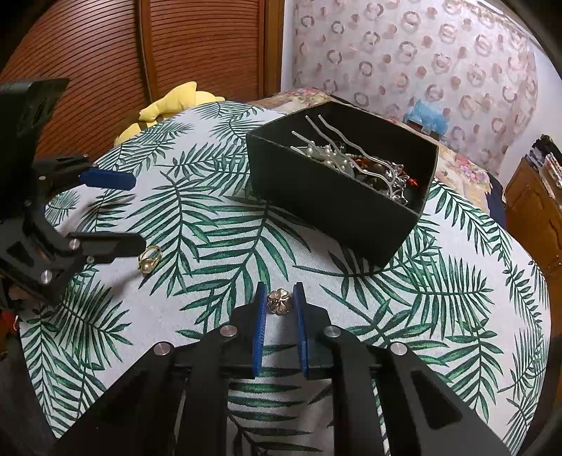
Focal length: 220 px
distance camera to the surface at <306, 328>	8.5 centimeters
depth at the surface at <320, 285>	13.5 centimeters
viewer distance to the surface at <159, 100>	50.3 centimeters
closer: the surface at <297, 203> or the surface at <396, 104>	the surface at <297, 203>
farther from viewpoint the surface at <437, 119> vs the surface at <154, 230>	the surface at <437, 119>
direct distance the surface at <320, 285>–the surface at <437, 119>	197.6 centimeters
